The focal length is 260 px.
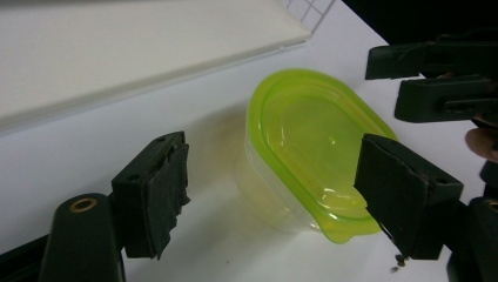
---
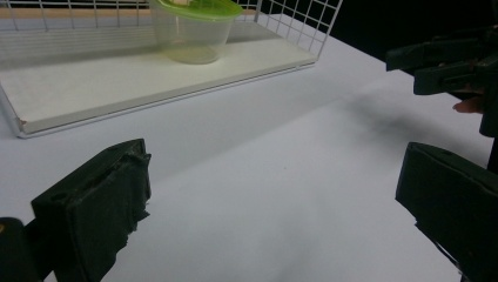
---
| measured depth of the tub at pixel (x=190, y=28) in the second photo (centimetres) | 26.7 |
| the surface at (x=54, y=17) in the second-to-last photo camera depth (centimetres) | 17.1 |
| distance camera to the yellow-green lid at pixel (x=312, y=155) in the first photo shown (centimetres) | 13.8 |
